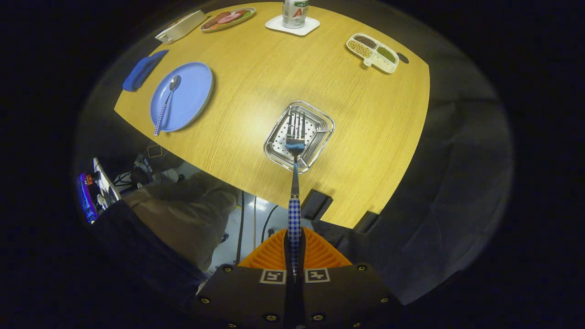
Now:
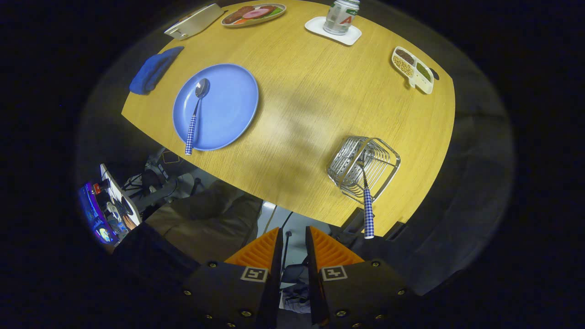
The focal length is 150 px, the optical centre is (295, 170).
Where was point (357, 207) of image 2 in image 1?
[311, 189]
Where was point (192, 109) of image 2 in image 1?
[164, 100]
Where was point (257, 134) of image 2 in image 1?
[210, 116]
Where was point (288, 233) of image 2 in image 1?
[271, 230]
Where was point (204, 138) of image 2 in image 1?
[171, 122]
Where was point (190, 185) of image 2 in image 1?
[174, 181]
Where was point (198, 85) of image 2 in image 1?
[172, 80]
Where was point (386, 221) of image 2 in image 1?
[353, 209]
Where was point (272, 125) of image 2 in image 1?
[222, 108]
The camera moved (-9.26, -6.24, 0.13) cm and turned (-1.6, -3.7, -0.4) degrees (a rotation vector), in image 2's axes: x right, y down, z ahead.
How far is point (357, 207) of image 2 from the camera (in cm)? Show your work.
In image 1: (311, 189)
Lens distortion: too large to triangulate
Estimated depth ≈ 33.1 cm
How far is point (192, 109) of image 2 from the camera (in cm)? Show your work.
In image 1: (164, 100)
Lens distortion: too large to triangulate
Estimated depth ≈ 24.9 cm
